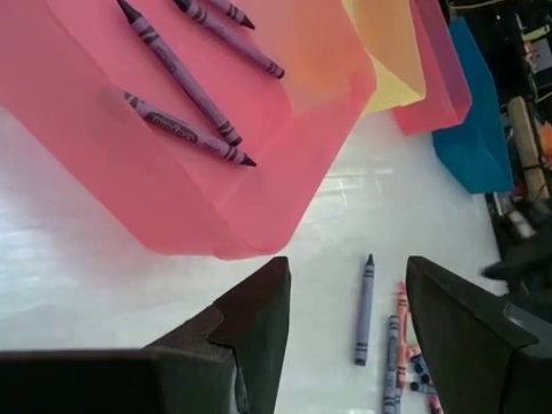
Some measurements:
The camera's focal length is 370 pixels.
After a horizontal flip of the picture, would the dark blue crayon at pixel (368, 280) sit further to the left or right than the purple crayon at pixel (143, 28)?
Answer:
Left
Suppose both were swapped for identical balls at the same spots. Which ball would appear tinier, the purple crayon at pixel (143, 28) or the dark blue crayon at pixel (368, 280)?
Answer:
The dark blue crayon
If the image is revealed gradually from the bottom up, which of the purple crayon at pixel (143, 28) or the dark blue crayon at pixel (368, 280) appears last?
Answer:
The purple crayon
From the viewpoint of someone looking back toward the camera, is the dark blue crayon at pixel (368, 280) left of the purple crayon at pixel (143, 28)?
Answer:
Yes
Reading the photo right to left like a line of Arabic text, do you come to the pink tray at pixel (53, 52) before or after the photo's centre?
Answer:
After
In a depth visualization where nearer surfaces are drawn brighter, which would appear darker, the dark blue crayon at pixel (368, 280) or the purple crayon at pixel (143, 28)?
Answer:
The dark blue crayon
